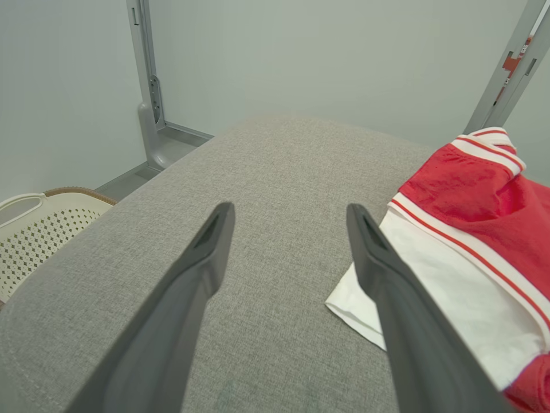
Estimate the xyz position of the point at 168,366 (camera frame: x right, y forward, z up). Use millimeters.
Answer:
(-22, 60, -34)

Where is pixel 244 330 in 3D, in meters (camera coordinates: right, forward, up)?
(-0.021, 0.191, -0.083)

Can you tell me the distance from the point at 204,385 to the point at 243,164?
9.17 inches

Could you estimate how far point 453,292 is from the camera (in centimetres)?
20.8

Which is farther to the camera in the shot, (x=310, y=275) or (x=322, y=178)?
(x=322, y=178)

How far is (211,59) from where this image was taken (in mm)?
840

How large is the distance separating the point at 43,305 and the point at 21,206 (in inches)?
18.23

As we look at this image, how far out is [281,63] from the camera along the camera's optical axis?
76.5cm

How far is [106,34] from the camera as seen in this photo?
571 millimetres

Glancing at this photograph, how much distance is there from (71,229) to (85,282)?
1.676ft

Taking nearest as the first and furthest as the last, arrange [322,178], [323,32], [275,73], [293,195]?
[293,195] → [322,178] → [323,32] → [275,73]

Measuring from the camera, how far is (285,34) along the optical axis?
719 millimetres

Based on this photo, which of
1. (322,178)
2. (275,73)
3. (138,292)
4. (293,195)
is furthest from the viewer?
(275,73)

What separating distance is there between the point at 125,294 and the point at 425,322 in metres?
0.205

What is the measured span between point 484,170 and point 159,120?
3.409 ft

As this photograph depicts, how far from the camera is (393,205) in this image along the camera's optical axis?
26.2cm

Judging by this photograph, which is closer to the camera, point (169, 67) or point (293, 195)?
point (293, 195)

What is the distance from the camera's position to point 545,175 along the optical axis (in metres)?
0.646

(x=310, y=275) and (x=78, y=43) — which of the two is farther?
(x=78, y=43)

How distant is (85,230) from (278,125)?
30.2 centimetres

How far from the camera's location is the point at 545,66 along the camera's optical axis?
0.543 metres

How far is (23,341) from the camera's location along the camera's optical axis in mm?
186

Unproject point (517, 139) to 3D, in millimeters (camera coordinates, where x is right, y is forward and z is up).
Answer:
(577, 633, 158)
